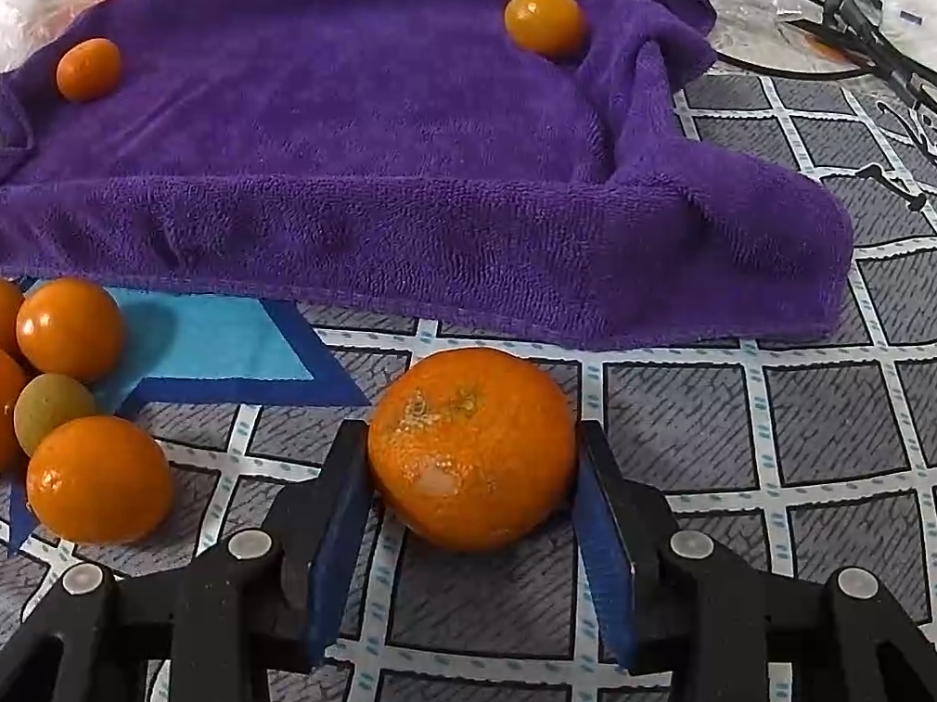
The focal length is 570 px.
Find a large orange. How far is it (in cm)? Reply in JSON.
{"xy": [470, 437], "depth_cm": 9.7}
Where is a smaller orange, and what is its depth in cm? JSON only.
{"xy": [89, 69], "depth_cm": 24.3}
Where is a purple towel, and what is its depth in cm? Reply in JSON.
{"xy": [342, 131], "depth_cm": 20.5}
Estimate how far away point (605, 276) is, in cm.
13.1
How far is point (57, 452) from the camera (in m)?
0.099
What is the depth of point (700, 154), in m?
0.130
